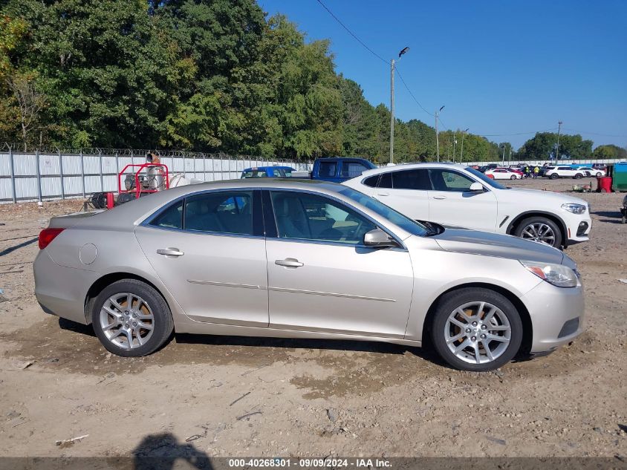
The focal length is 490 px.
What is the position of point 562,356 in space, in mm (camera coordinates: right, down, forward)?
(2245, 1091, 4440)

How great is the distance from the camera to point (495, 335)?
13.2 ft

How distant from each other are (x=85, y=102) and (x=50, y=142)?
301cm

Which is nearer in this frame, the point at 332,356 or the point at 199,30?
the point at 332,356

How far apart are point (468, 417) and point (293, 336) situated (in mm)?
1592

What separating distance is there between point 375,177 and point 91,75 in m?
23.7

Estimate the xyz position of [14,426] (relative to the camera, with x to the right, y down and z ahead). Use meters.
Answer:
(-2.07, 1.33, 3.41)

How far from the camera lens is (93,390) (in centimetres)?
392

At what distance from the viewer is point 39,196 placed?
869 inches

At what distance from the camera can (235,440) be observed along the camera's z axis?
3192 mm

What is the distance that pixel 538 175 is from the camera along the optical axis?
64.7 m

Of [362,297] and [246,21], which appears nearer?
[362,297]

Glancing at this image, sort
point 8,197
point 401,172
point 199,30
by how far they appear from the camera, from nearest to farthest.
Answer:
point 401,172
point 8,197
point 199,30

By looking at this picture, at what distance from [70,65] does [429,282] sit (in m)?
30.1

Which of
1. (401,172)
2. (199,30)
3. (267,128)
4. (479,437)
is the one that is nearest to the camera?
(479,437)

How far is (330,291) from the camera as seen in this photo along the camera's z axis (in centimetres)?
410

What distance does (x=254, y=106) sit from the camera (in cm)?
4094

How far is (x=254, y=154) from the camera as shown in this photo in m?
45.9

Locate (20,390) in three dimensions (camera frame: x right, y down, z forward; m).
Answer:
(-2.34, 1.25, 3.94)

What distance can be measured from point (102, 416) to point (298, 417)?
1403mm

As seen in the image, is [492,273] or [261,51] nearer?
[492,273]

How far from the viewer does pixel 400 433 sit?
3250mm

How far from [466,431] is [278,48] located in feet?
146
